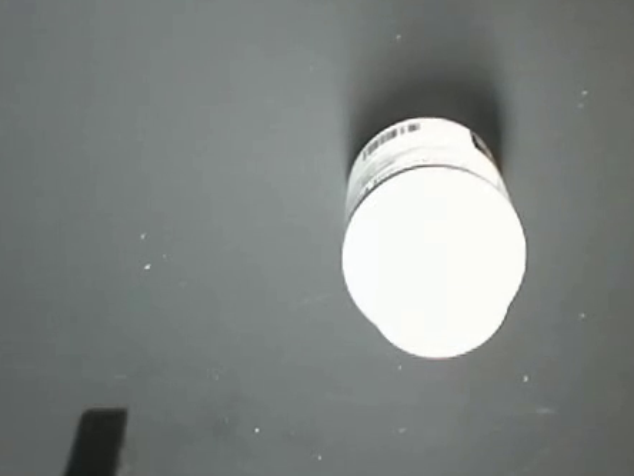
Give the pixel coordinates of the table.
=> 162,139
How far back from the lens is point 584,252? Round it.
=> It's 16 inches away.
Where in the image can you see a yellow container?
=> I don't see a yellow container.
